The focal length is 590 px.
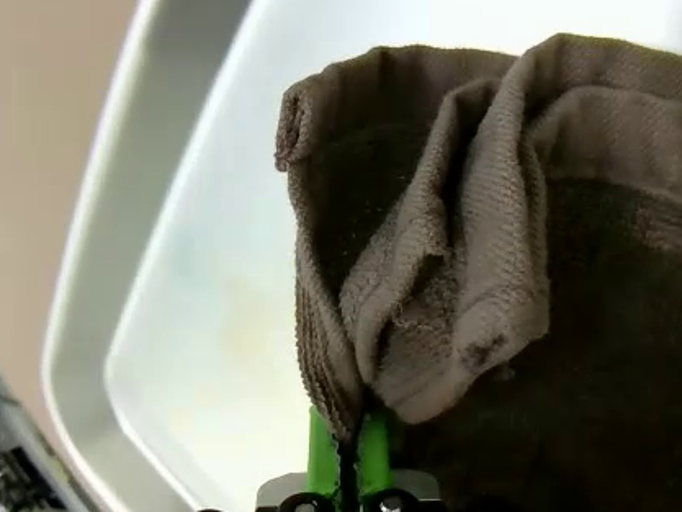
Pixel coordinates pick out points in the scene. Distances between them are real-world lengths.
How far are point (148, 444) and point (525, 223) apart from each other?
0.729 ft

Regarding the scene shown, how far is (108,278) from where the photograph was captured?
214 mm

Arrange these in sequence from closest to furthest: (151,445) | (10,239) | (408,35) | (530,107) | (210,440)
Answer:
(530,107) → (408,35) → (210,440) → (151,445) → (10,239)

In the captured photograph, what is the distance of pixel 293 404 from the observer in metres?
0.20

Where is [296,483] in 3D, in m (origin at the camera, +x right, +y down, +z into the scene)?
(-0.009, 0.047, 0.117)

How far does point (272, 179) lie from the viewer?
0.17 m

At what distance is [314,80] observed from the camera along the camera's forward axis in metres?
0.12

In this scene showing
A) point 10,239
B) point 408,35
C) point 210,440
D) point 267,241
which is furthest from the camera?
point 10,239

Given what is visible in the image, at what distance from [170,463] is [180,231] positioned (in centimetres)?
12.0

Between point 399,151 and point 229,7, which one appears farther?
point 229,7

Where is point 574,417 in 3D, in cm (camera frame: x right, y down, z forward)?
(4.9, 3.4, 11.7)

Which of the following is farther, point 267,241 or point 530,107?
point 267,241

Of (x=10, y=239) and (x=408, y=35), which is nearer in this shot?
(x=408, y=35)

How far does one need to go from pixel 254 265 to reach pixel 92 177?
59 millimetres

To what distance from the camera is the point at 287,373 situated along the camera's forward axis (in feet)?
0.64

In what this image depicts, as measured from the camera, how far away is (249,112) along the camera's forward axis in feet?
0.55

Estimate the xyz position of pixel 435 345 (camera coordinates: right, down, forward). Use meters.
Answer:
(0.018, 0.017, 0.115)

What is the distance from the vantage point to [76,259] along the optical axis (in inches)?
7.83

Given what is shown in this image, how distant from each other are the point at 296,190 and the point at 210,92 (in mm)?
70

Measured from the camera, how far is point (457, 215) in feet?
0.36

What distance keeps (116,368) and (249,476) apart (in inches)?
3.06

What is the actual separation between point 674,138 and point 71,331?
0.723 feet

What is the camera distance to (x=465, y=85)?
11.4 cm
